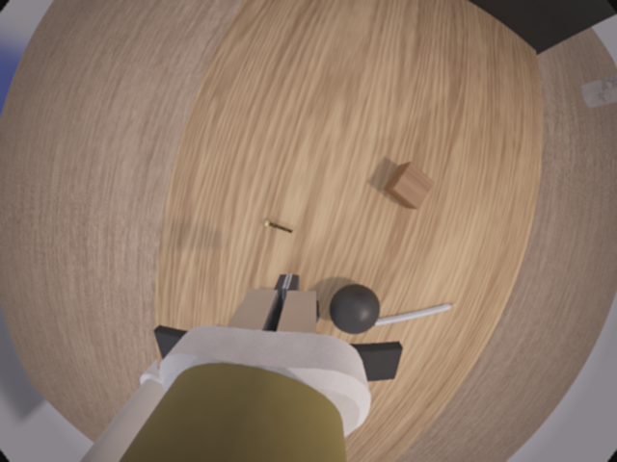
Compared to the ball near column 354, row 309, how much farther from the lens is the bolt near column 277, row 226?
My estimate is 1.4 inches.
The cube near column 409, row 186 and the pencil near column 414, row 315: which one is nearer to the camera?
The cube, I think.
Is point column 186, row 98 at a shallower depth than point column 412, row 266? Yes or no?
no
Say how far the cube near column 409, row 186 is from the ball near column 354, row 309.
~5.3 inches
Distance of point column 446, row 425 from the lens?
Around 47.3 inches.
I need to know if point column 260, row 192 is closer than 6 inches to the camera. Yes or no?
no
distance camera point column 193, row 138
It's roughly 9.7 inches from the lens.
